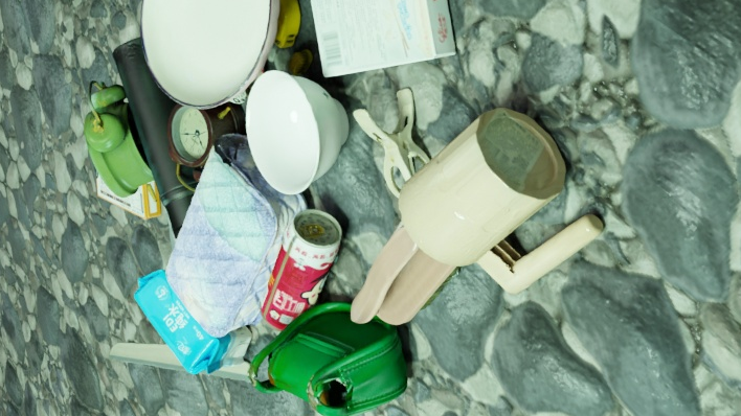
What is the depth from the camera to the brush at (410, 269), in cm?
82.1
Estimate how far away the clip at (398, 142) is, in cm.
83.1
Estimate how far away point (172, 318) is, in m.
1.200
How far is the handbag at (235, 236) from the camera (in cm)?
103.3
